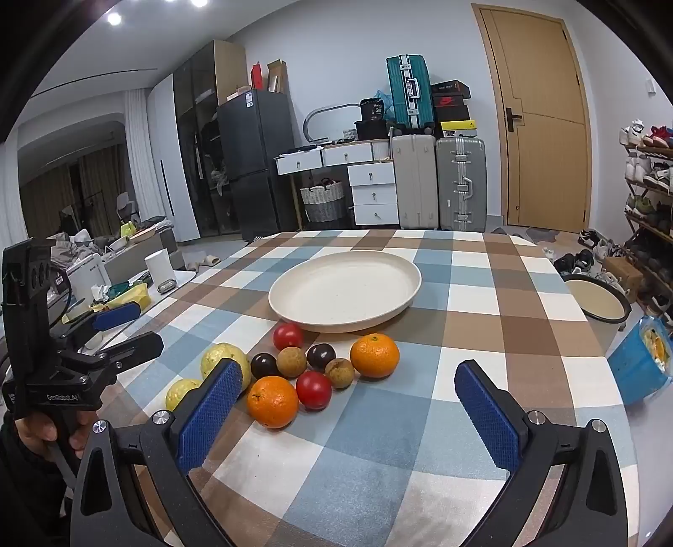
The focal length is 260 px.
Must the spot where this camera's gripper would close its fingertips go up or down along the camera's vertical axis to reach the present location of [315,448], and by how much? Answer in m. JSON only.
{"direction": "down", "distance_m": 0.089}

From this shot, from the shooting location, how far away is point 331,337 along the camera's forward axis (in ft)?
0.99

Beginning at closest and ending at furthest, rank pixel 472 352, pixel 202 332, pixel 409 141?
pixel 472 352 → pixel 202 332 → pixel 409 141

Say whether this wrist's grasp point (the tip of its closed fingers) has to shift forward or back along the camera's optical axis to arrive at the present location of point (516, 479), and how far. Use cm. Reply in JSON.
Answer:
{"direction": "back", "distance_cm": 8.9}

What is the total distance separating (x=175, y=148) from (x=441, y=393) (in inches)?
150.54

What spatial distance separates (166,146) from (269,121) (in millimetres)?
1843

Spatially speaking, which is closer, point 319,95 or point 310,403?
point 310,403

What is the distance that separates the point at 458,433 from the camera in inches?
6.63

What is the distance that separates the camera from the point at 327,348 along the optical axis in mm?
252

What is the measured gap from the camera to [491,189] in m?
2.02

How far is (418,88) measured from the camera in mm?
1469

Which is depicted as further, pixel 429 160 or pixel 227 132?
pixel 227 132

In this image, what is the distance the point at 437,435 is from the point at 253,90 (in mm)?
2721

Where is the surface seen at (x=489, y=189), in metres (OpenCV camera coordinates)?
(1.315, -0.944, 2.025)

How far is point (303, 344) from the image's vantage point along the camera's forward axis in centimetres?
29.5

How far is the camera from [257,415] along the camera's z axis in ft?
0.60

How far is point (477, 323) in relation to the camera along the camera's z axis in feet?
0.93

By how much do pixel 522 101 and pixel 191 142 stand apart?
366.8 cm

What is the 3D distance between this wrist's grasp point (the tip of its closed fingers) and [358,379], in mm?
120

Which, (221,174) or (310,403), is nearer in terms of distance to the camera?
(310,403)

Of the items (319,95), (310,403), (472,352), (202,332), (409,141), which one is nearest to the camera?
(310,403)

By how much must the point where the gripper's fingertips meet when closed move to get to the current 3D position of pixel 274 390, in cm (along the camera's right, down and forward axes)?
(-6.1, 4.4, 6.4)

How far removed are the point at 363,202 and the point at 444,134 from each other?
0.90 meters

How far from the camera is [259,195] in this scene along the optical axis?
2326 millimetres

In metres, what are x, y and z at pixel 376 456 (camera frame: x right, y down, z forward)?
(0.021, 0.124, 0.165)

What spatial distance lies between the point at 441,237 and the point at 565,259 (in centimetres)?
135.1

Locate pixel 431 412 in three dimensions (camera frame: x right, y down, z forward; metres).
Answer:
(0.069, 0.102, 0.192)
